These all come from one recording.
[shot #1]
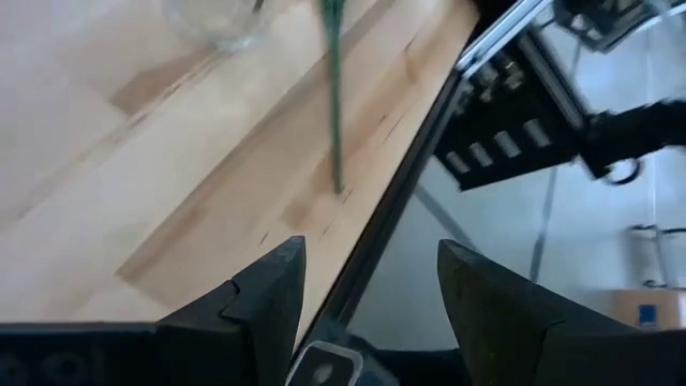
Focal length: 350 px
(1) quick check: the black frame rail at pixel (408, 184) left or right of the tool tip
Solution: I'm going with right.
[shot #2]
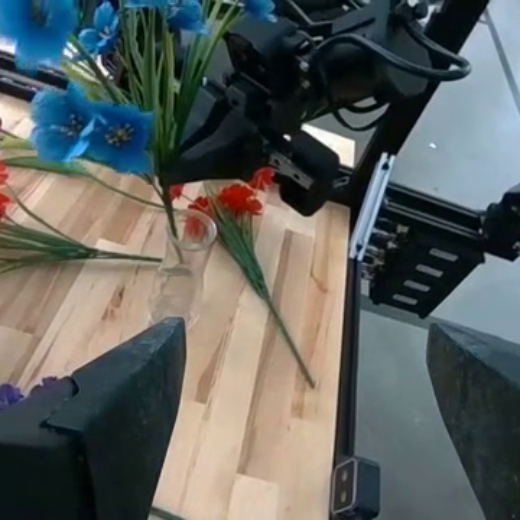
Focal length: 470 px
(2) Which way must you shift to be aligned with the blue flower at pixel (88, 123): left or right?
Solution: Left, judging by the image.
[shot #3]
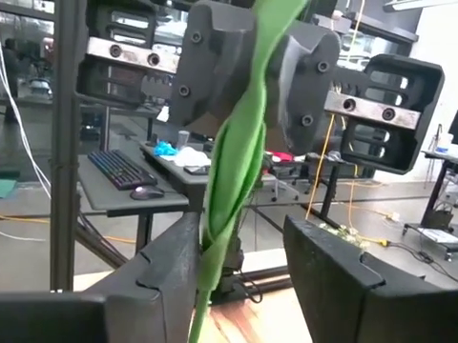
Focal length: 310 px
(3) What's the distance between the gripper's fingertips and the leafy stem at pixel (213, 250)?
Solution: Looks like 1.8 cm.
